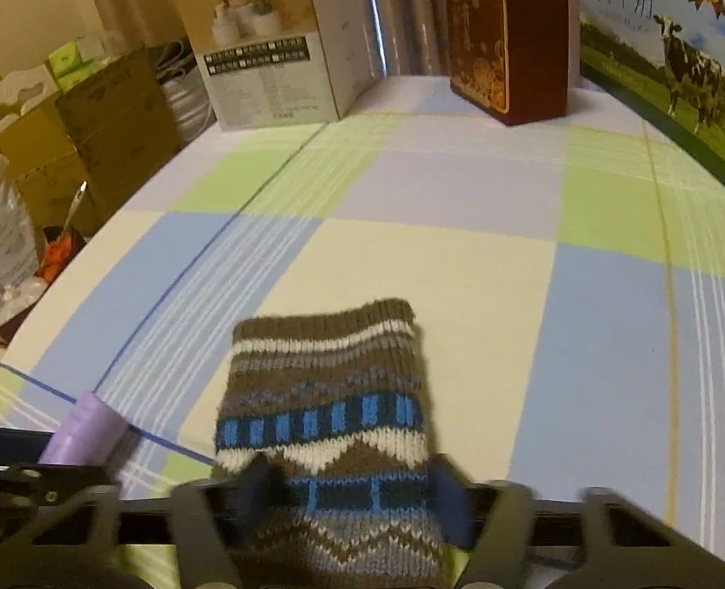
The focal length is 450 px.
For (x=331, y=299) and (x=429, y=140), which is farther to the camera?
(x=429, y=140)

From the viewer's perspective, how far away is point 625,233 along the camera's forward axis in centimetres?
24.2

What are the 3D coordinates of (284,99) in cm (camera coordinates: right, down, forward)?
(-7.1, -18.6, 39.9)

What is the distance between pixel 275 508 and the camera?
0.458ft

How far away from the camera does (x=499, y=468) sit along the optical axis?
159 millimetres

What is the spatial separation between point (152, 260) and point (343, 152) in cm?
17.1

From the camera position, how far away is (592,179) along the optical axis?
286mm

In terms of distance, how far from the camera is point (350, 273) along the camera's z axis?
0.251 meters

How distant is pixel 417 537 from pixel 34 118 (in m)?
1.033

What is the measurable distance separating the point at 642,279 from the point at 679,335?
40 mm

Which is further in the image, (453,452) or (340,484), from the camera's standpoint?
(453,452)

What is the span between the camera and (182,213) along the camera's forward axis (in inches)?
13.29

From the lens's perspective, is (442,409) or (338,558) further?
(442,409)

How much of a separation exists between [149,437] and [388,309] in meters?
0.129

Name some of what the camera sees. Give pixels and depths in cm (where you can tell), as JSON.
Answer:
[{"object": "green milk carton", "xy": [714, 67]}, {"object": "dark red box", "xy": [508, 37], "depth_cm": 29.7}, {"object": "white box", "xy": [277, 49], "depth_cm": 36.2}, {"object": "brown knitted pouch", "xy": [332, 420], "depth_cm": 15.9}]

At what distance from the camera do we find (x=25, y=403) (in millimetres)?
225

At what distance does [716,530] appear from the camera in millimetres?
118

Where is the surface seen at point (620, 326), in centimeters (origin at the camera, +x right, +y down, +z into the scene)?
(12.5, 1.2, 19.6)
